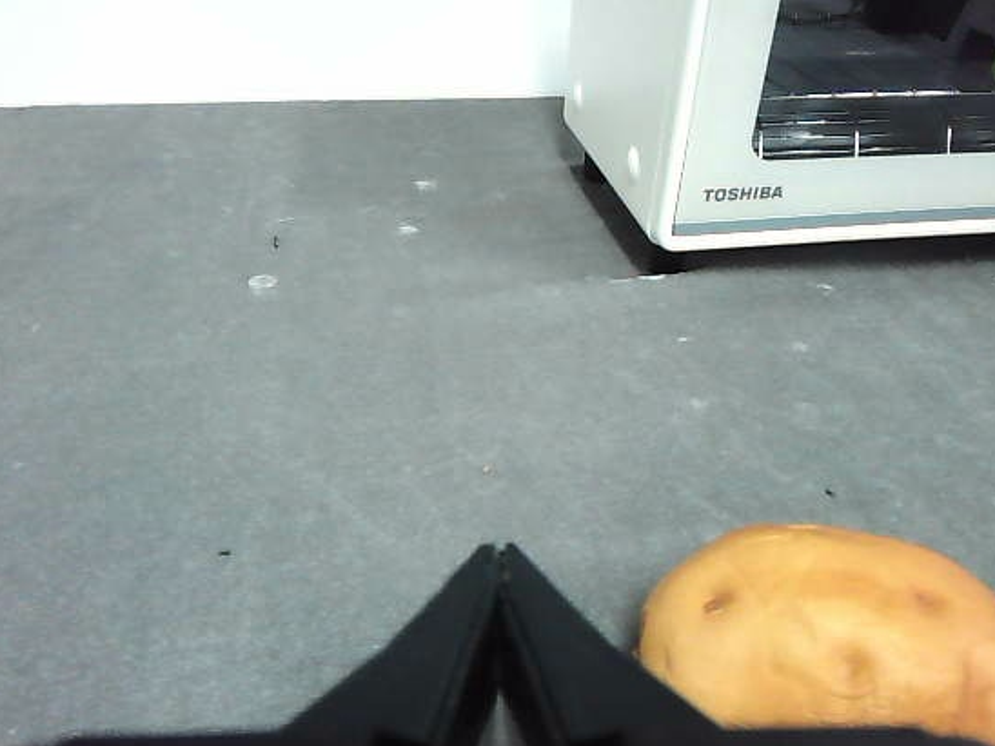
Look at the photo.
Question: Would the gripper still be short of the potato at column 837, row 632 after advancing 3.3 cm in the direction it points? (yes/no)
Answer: Yes.

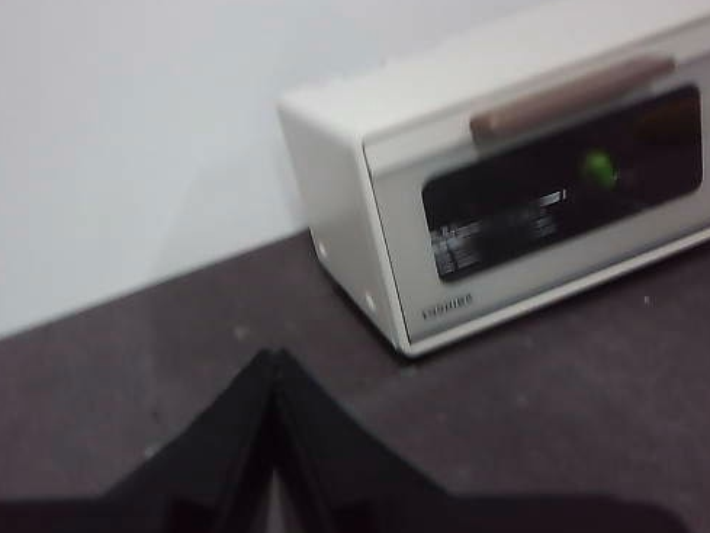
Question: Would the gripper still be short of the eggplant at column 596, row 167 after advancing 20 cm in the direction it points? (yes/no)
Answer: Yes.

